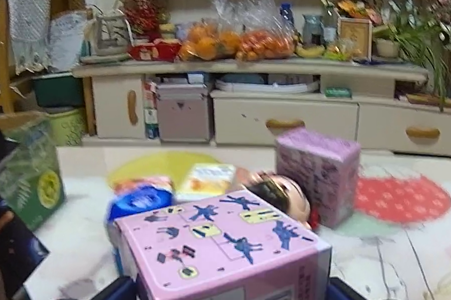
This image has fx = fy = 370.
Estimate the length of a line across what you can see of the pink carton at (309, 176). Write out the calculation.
Actual size ~ 7.2 cm
Opposite edges: (277, 172), (356, 183)
Apparent size = sqrt((356 - 277)**2 + (183 - 172)**2) = 80 px
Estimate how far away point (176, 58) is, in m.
1.25
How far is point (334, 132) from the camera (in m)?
1.27
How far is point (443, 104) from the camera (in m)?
1.15
